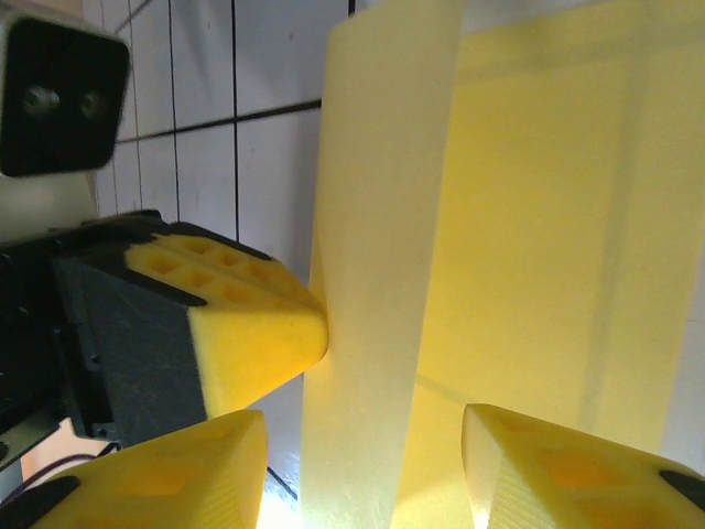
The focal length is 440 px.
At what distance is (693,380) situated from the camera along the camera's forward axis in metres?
0.093

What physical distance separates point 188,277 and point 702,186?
5.00 inches

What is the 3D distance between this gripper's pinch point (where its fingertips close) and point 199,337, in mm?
48

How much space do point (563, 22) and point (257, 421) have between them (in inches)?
4.59

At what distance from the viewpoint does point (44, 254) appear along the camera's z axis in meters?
0.123

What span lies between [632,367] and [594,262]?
0.026 meters

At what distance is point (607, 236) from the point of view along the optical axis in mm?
103

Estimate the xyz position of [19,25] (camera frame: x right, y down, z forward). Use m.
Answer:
(-0.081, -0.059, 0.105)

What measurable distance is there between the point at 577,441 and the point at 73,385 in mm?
136

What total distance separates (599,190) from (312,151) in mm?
120

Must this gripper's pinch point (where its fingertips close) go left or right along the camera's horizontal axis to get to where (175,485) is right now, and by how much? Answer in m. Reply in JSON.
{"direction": "left", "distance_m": 0.030}

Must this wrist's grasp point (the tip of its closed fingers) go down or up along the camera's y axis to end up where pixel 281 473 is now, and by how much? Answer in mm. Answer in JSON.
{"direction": "down", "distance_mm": 81}

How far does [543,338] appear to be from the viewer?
0.387ft

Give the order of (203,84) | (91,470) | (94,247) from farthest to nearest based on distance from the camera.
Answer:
(203,84) → (94,247) → (91,470)

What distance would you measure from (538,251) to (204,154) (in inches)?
9.02

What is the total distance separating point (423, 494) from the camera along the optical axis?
16.0 cm

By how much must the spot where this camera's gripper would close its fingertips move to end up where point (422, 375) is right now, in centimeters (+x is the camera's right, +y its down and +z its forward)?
(2.3, 0.3, 6.1)

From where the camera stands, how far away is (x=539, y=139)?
0.113 meters

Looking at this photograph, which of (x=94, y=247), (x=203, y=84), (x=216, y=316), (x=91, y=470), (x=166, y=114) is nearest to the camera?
(x=91, y=470)

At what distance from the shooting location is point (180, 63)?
0.296 metres

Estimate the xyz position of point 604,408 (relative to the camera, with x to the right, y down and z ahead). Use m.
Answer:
(0.063, 0.035, 0.108)

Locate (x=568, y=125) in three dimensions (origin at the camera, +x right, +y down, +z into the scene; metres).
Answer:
(0.054, -0.036, 0.107)

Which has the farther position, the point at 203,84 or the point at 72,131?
the point at 203,84

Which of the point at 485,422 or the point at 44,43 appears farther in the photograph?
the point at 44,43

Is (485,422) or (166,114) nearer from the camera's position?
(485,422)

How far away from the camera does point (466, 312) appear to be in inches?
5.39

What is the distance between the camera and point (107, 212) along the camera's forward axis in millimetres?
518
